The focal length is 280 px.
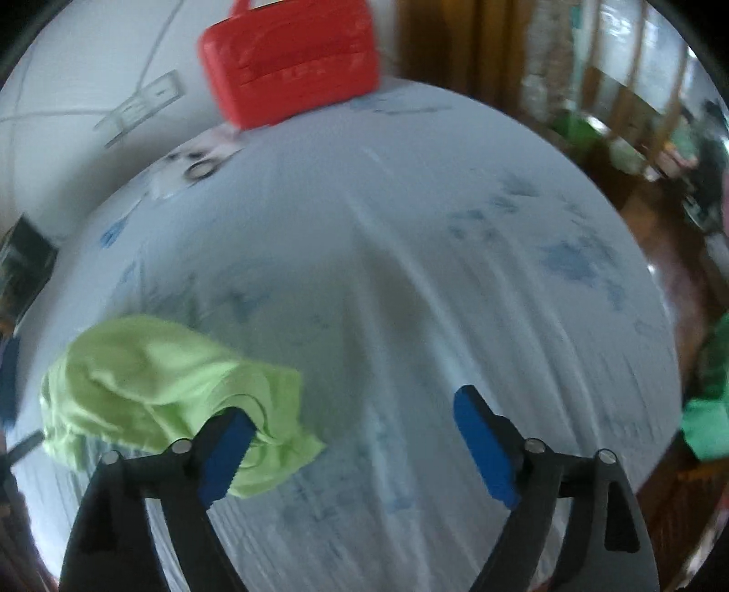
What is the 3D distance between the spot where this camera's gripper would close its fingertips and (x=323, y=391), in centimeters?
9.8

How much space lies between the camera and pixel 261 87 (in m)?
0.339

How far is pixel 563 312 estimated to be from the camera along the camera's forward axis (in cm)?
22.1

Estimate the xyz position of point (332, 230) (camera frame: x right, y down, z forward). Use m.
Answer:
(-0.030, -0.082, 0.288)

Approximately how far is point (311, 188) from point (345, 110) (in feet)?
0.751

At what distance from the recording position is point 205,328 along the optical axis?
0.253 m

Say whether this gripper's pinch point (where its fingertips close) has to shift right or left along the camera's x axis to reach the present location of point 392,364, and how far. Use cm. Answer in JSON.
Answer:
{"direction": "right", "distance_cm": 2.3}

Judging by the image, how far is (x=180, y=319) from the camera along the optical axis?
0.261 metres

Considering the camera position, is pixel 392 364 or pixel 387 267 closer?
pixel 392 364

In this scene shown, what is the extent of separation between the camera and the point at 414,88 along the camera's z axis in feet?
1.464

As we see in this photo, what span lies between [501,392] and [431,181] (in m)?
0.247

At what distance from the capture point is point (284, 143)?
0.384 m

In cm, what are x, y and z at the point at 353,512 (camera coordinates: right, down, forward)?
(-0.6, 15.5, 17.3)

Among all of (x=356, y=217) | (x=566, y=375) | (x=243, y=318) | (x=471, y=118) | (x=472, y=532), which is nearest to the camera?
(x=472, y=532)

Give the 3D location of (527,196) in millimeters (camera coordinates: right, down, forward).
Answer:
(207, -138, 287)

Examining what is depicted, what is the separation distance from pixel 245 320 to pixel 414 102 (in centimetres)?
47.1

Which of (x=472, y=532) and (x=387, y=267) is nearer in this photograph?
(x=472, y=532)

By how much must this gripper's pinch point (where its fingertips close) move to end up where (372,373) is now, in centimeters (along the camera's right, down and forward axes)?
(0.8, 1.5, 9.1)

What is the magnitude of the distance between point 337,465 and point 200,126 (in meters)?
0.825

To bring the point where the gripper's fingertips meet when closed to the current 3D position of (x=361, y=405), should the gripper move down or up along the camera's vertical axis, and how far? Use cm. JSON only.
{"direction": "down", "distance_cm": 3.9}

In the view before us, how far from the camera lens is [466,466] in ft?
0.591

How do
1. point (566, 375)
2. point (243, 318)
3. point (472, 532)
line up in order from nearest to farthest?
1. point (472, 532)
2. point (566, 375)
3. point (243, 318)

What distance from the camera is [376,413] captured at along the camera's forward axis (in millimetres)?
206

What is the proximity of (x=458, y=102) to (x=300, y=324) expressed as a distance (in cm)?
49.8

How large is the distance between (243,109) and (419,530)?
59.8 centimetres

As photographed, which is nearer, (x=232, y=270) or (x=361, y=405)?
(x=361, y=405)

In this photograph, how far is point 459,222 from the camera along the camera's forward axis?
0.278 metres
